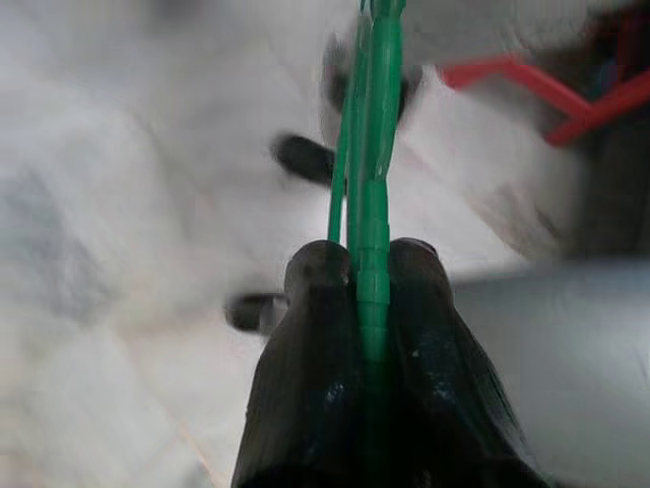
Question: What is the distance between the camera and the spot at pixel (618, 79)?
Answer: 0.898m.

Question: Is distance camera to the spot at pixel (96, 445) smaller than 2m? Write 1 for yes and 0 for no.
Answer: 1

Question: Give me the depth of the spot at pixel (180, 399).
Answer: Maybe 0.650m.

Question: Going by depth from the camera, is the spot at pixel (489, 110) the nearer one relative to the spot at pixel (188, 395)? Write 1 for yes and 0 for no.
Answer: 0

